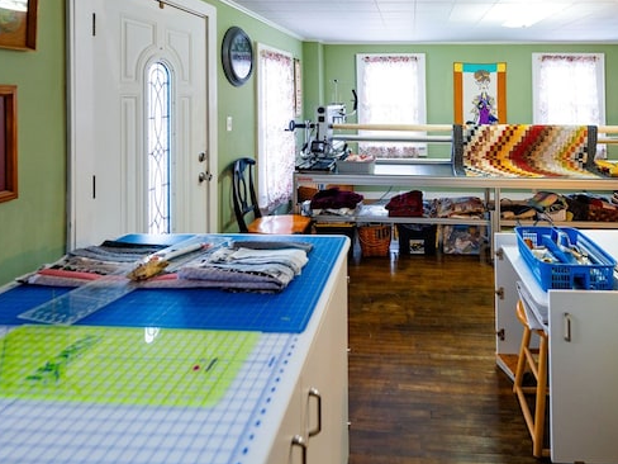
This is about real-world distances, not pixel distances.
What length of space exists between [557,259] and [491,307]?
1814 millimetres

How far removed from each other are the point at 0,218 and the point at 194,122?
2.21m

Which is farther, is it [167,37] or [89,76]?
[167,37]

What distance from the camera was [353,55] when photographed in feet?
25.7

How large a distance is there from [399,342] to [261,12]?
3.04m

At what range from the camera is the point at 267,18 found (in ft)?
18.0

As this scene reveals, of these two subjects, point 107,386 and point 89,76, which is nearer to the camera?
point 107,386

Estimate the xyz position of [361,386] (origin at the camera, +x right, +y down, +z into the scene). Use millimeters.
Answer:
(249, 729, 2926)

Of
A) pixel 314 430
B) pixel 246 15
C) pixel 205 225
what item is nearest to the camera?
pixel 314 430

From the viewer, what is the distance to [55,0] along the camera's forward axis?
214 cm

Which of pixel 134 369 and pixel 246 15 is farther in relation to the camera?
pixel 246 15

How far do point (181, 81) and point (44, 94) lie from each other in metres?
1.64

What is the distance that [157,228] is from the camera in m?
3.49

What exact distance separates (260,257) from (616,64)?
7.41 metres

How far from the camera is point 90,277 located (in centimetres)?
166

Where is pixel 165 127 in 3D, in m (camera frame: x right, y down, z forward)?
(-0.81, -0.59, 3.50)

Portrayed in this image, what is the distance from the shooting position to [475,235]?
223 inches

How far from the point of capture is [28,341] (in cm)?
120

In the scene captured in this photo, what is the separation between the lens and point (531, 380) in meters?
3.02

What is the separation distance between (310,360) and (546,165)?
15.9 feet

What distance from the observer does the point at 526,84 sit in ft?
25.3

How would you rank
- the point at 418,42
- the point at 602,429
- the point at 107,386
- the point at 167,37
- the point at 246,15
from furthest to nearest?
the point at 418,42, the point at 246,15, the point at 167,37, the point at 602,429, the point at 107,386

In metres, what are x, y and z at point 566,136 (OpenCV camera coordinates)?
(2.29, -0.85, 5.51)
